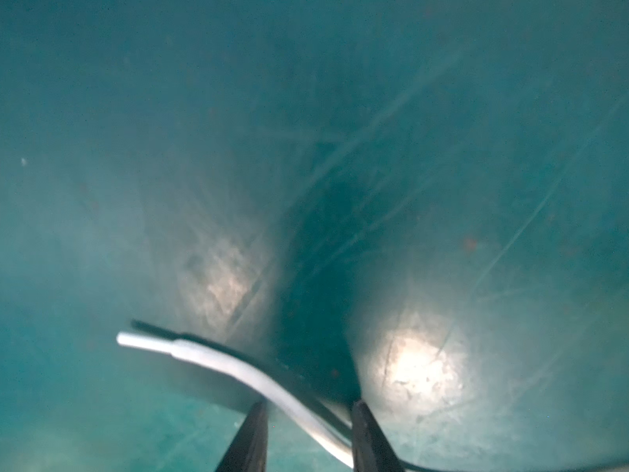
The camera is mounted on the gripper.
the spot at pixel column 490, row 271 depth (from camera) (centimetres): 7.9
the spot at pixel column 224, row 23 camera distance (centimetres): 6.7
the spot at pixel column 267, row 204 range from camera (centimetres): 7.7
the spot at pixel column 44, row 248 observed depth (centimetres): 8.4
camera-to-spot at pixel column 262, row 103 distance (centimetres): 7.0
